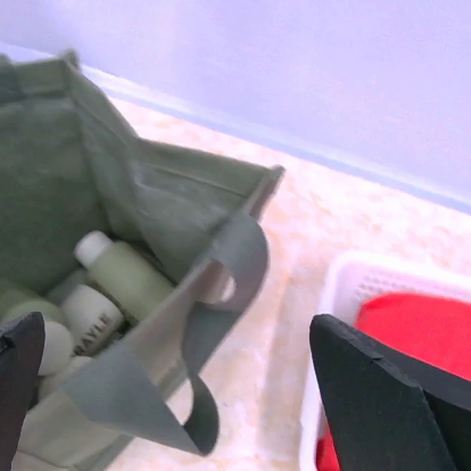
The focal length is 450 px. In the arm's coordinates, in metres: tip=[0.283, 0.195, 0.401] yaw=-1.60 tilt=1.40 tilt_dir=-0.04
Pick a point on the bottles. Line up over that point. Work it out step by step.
Bottles: at (123, 274)
Where the gripper would land: (170, 404)
Error right in the picture: about -0.053 m
Error up in the picture: about 0.189 m
Picture right, in the arm's axes = (cos(yaw), sin(yaw)) = (cos(-1.60), sin(-1.60)) = (-0.029, -1.000)
Picture up, in the arm's axes = (-sin(yaw), cos(yaw)) = (1.000, -0.029)
Move = error right * picture right + error up * picture up = -0.053 * (-0.029, -1.000) + 0.189 * (1.000, -0.029) = (0.191, 0.048) m
Target = tip + move = (0.283, 0.195) + (0.191, 0.048) = (0.474, 0.243) m
Length of the move = sqrt(0.191^2 + 0.048^2) = 0.197 m
Lined up already (within 0.02 m)? 0.197 >= 0.02, so no
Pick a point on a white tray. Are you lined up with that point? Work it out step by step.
White tray: at (369, 282)
Where the gripper would land: (170, 404)
Error right in the picture: about 0.232 m
Error up in the picture: about 0.181 m
Picture right, in the arm's axes = (cos(yaw), sin(yaw)) = (cos(-1.60), sin(-1.60)) = (-0.029, -1.000)
Picture up, in the arm's axes = (-sin(yaw), cos(yaw)) = (1.000, -0.029)
Move = error right * picture right + error up * picture up = 0.232 * (-0.029, -1.000) + 0.181 * (1.000, -0.029) = (0.174, -0.237) m
Target = tip + move = (0.283, 0.195) + (0.174, -0.237) = (0.457, -0.042) m
Length of the move = sqrt(0.174^2 + (-0.237)^2) = 0.294 m
Lined up (within 0.02 m)? 0.294 >= 0.02, so no
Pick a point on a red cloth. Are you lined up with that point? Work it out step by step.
Red cloth: at (468, 348)
Where the gripper would land: (170, 404)
Error right in the picture: about 0.312 m
Error up in the picture: about 0.096 m
Picture right, in the arm's axes = (cos(yaw), sin(yaw)) = (cos(-1.60), sin(-1.60)) = (-0.029, -1.000)
Picture up, in the arm's axes = (-sin(yaw), cos(yaw)) = (1.000, -0.029)
Move = error right * picture right + error up * picture up = 0.312 * (-0.029, -1.000) + 0.096 * (1.000, -0.029) = (0.087, -0.315) m
Target = tip + move = (0.283, 0.195) + (0.087, -0.315) = (0.370, -0.120) m
Length of the move = sqrt(0.087^2 + (-0.315)^2) = 0.327 m
Lined up (within 0.02 m)? 0.327 >= 0.02, so no
